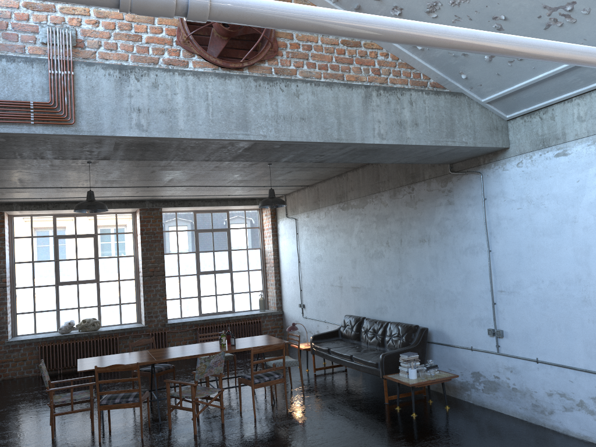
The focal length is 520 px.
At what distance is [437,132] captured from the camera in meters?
6.09

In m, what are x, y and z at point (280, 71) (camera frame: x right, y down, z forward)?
(-0.19, -1.61, 5.47)

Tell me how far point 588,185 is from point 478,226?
5.66 ft

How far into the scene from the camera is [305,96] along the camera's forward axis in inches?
214

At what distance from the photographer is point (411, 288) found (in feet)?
28.1

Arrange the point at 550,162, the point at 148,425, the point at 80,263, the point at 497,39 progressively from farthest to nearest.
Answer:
the point at 80,263 > the point at 148,425 > the point at 550,162 > the point at 497,39

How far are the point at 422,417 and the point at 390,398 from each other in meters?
0.82

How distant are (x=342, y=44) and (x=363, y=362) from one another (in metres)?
4.78

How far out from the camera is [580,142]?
5.61 metres

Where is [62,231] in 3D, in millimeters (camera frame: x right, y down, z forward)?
(-5813, 194, 12744)

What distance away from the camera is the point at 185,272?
13834 mm

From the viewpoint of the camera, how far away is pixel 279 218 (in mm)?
13921

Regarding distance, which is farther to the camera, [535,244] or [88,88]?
[535,244]

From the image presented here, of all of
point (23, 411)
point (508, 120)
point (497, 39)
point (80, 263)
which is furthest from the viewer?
point (80, 263)

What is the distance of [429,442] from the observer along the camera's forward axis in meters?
5.93

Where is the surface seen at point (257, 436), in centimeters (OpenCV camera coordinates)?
(-51, 270, 653)

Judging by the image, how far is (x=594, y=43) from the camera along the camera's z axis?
487 centimetres

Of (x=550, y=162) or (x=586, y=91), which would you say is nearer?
(x=586, y=91)

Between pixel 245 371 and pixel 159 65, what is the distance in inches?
280

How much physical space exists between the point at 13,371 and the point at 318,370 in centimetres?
684

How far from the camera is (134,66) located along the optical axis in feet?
15.6

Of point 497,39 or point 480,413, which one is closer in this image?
point 497,39

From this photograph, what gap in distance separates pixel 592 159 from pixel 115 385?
8.94 meters
